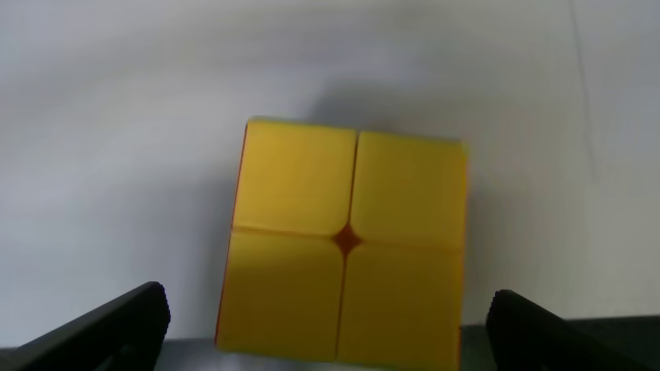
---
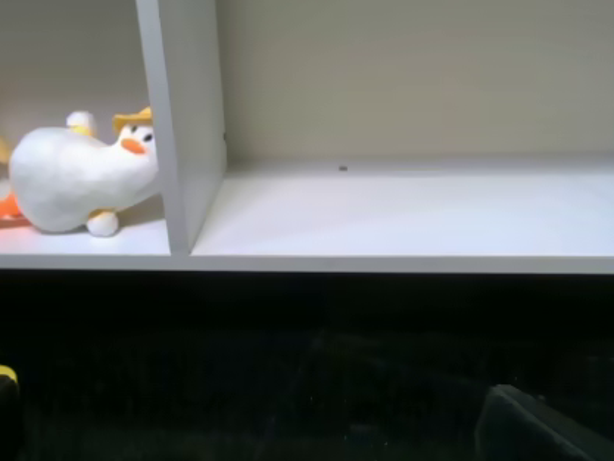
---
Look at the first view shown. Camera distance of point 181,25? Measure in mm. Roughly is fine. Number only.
209
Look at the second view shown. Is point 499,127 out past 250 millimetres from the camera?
Yes
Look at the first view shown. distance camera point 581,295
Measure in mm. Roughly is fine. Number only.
189
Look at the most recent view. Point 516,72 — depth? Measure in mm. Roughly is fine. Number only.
432
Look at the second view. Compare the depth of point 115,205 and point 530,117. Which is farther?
point 530,117
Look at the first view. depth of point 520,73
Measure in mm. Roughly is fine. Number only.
204
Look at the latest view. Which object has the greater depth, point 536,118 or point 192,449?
point 536,118
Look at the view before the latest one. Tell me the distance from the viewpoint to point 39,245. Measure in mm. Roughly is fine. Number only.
188
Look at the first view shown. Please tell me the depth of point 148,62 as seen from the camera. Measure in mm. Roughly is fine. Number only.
205
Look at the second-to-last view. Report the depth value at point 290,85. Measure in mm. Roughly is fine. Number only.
202
